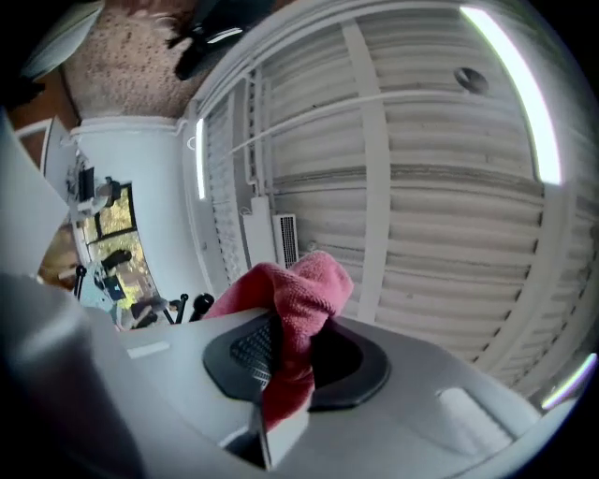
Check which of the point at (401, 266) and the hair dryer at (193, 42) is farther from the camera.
I don't see the hair dryer anywhere in the frame.
